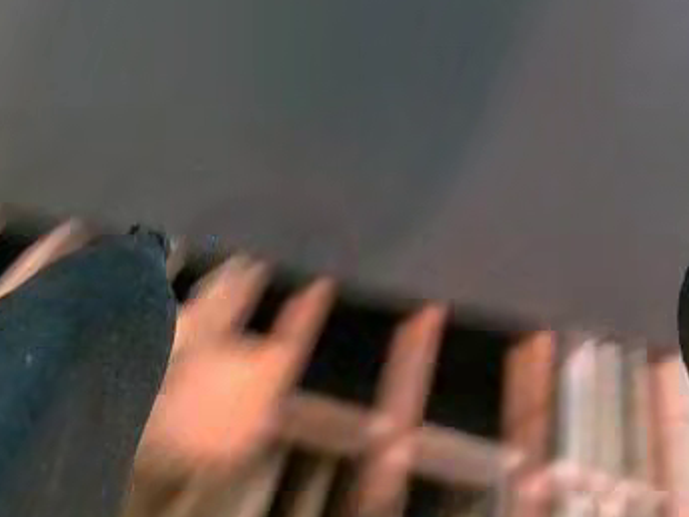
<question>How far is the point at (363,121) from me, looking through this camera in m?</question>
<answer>0.247 meters</answer>
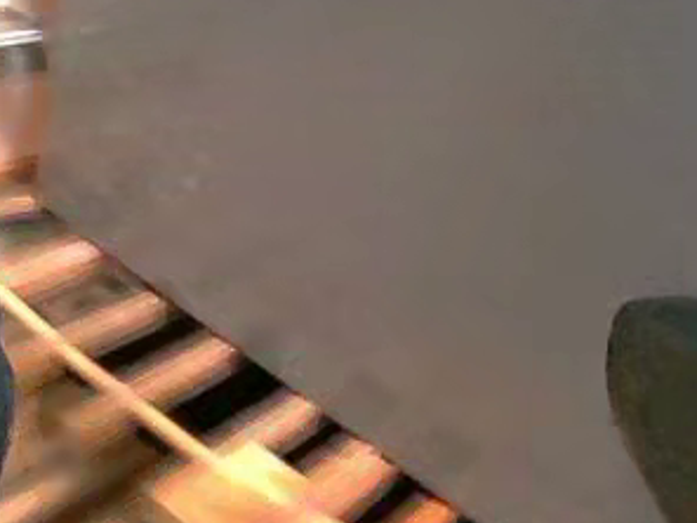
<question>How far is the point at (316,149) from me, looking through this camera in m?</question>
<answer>0.340 meters</answer>
